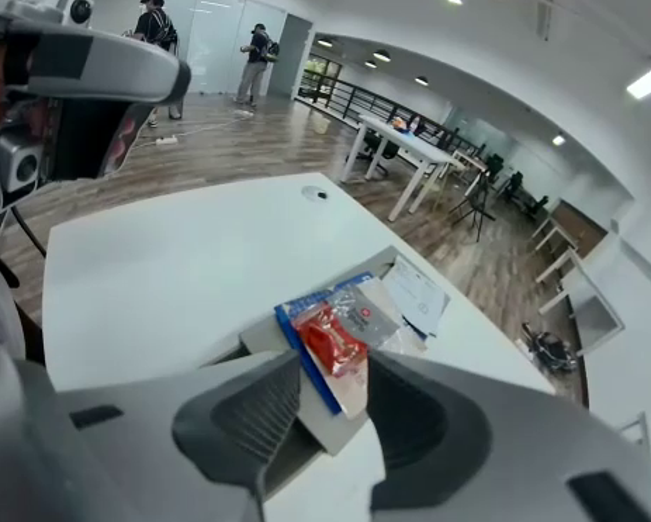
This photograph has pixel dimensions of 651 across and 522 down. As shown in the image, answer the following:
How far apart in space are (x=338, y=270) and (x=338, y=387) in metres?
0.204

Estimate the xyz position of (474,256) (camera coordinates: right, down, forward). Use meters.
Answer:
(1.730, -0.031, 2.152)

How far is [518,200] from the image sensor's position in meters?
4.744

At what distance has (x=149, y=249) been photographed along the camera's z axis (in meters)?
0.249

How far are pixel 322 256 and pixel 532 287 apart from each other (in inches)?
135.72

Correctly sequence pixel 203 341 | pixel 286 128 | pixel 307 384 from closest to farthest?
1. pixel 307 384
2. pixel 203 341
3. pixel 286 128

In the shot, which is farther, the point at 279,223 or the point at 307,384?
the point at 279,223

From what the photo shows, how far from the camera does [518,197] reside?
470.5 cm

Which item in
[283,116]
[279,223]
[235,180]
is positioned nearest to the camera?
[279,223]

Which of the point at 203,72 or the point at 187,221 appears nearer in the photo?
the point at 187,221

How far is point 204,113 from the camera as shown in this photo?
2720mm

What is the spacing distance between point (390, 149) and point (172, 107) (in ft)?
10.097

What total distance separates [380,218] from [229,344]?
6.444 ft

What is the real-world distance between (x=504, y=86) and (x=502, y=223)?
266.3cm

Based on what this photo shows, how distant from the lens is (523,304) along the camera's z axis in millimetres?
1860

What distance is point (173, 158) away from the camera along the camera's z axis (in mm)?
1694

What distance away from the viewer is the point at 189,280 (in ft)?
0.800

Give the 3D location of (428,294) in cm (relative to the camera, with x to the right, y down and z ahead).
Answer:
(12.9, 4.4, 25.1)

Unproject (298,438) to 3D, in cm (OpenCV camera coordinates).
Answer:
(-2.3, 14.5, 14.6)

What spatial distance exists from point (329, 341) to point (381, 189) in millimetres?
2638

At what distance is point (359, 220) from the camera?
447 millimetres

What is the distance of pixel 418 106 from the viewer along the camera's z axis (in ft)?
14.853

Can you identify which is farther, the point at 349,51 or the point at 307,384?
the point at 349,51
